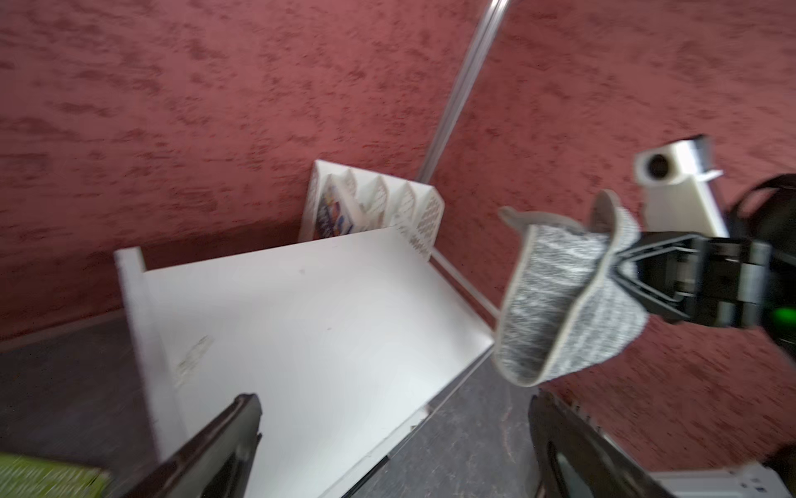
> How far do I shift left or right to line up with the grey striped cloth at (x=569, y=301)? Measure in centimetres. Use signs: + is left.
-12.7
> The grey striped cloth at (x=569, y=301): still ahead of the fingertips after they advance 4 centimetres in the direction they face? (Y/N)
Y
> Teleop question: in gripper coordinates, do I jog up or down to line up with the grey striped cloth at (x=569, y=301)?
down
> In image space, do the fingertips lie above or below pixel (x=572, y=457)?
above
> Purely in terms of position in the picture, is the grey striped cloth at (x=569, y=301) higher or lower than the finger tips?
higher
